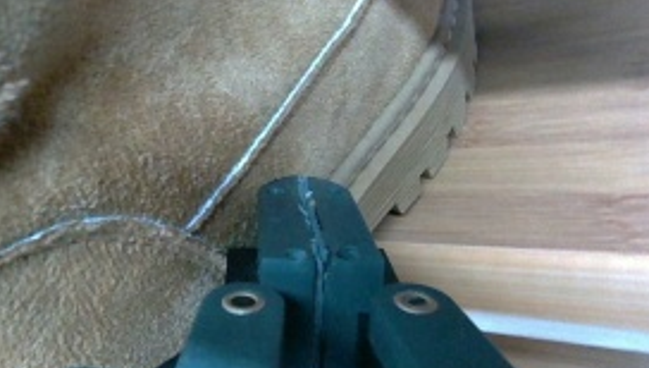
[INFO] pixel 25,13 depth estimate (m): 0.07
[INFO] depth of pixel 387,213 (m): 0.17
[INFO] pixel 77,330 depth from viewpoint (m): 0.08
